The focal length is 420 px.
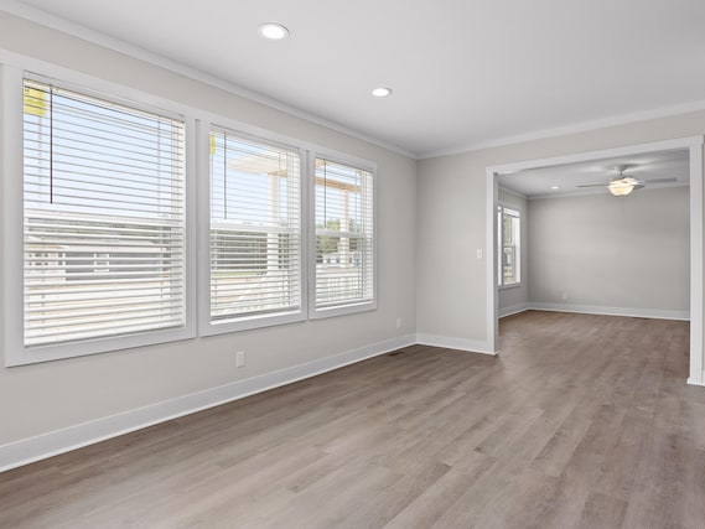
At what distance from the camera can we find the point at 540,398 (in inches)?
137

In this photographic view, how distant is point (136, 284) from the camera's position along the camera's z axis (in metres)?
2.93

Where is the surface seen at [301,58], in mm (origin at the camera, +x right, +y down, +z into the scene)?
(-361, -1473, 3051)

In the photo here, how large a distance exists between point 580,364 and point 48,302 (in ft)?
15.7

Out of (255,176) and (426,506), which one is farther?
(255,176)

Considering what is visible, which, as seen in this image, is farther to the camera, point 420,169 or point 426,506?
point 420,169

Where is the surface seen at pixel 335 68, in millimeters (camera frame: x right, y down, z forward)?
(-129, -1481, 3215)

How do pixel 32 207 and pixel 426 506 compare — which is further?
pixel 32 207

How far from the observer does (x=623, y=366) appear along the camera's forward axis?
4.46 m

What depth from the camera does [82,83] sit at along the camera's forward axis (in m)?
2.67

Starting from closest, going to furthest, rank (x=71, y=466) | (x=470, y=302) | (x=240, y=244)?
1. (x=71, y=466)
2. (x=240, y=244)
3. (x=470, y=302)

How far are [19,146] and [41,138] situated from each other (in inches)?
5.3

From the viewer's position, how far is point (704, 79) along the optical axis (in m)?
3.30

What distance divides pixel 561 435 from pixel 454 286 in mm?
2820

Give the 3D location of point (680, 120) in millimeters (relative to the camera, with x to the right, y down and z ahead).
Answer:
(3072, -1344, 3864)

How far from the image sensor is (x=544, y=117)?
4.21m

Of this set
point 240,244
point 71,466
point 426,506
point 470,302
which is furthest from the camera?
point 470,302

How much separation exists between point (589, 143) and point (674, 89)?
0.93 metres

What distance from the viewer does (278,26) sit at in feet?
8.63

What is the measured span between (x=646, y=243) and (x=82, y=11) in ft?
29.8

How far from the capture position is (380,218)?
518cm

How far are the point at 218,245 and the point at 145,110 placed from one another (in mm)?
1071

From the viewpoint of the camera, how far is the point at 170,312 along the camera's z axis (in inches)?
123
